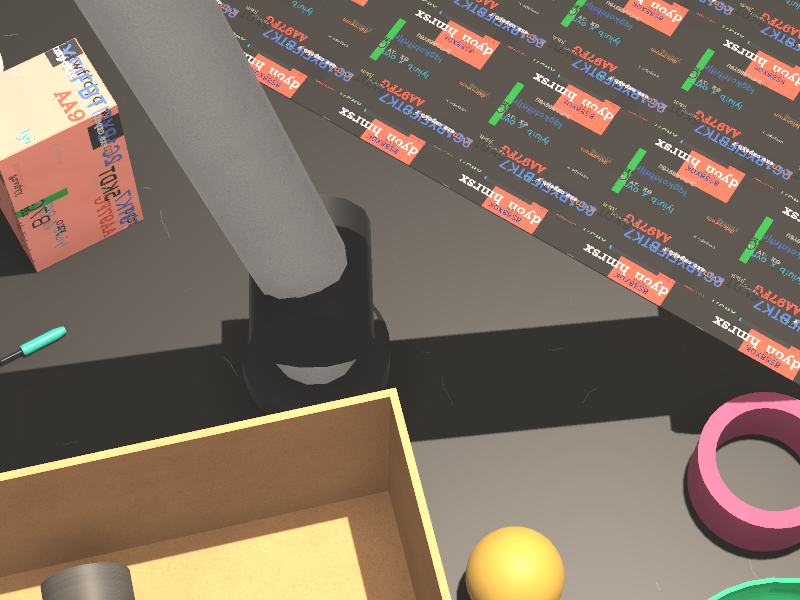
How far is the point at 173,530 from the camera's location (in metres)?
1.26

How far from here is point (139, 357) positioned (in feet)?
4.39

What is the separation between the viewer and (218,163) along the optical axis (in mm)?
1016

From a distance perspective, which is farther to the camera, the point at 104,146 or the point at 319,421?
the point at 104,146

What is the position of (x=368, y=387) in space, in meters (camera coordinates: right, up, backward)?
(-0.022, -0.062, -1.292)

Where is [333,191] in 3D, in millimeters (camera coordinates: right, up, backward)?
(-51, 83, -1402)

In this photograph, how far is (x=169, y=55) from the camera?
0.92m

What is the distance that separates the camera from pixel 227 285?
4.479 ft

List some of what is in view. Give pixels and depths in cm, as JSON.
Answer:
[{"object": "ball", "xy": [515, 567], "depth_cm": 120.1}, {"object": "box", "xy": [62, 157], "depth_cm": 126.1}]

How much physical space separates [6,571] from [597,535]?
1.340ft

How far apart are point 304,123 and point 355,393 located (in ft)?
0.82

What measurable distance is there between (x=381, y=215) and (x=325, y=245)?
0.828 feet

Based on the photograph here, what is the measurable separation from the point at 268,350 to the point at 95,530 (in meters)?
0.17

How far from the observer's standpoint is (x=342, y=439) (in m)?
1.19

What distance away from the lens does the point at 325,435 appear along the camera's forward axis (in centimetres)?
117.3

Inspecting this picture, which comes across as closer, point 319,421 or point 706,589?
point 319,421

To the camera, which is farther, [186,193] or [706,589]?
[186,193]

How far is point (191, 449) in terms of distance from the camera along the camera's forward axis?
3.744 feet
